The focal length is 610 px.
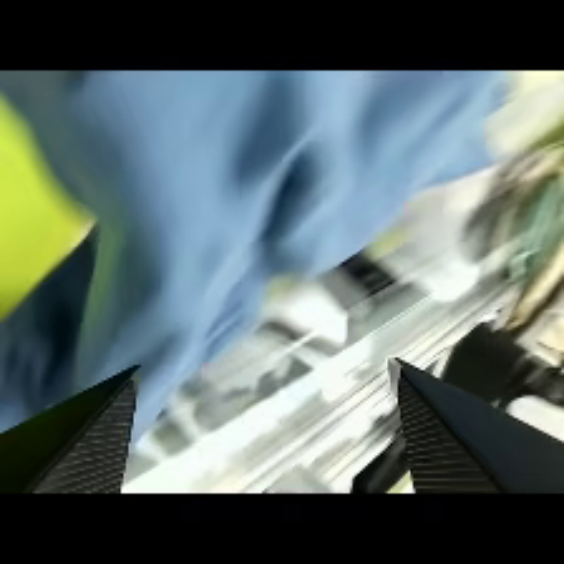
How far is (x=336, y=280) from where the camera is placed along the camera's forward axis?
473 millimetres

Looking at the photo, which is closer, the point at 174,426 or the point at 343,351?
the point at 174,426

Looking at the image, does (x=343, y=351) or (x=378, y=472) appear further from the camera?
(x=378, y=472)

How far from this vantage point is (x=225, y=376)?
0.408m

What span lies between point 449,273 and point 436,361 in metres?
0.122

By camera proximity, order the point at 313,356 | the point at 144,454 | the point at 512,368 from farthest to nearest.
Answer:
the point at 512,368, the point at 313,356, the point at 144,454

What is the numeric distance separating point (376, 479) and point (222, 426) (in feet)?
1.571

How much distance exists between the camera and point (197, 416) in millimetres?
403

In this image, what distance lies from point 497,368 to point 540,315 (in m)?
0.236

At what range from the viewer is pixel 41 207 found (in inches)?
10.04

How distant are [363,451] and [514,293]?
0.352m

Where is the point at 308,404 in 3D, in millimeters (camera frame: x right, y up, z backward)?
(40, -98, -528)

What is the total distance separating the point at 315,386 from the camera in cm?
52.0

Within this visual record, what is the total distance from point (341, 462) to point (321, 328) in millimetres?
262

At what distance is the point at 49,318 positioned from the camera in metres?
0.266

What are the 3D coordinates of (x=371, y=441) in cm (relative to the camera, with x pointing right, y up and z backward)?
(13.2, -18.3, -73.5)

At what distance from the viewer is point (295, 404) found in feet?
1.662

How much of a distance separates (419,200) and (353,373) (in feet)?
0.573

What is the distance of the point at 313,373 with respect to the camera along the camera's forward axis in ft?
1.643

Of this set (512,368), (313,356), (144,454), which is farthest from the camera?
(512,368)

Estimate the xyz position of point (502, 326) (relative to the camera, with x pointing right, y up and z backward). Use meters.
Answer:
(0.371, -0.053, -0.933)

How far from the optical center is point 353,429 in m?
0.670

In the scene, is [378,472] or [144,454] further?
[378,472]
